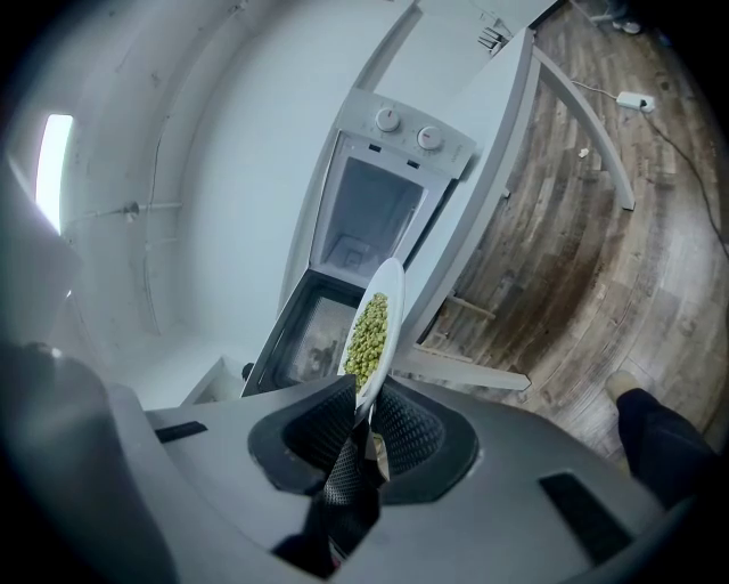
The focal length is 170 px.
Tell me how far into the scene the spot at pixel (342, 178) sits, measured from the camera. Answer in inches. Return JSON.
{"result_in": 12.7}
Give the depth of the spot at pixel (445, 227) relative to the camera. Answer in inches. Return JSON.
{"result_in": 11.9}
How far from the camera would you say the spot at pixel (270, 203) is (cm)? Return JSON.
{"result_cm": 138.7}
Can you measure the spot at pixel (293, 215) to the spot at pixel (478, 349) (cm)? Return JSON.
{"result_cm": 178.9}
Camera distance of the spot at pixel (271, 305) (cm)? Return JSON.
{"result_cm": 181.0}
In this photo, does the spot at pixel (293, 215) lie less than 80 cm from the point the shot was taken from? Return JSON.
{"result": false}
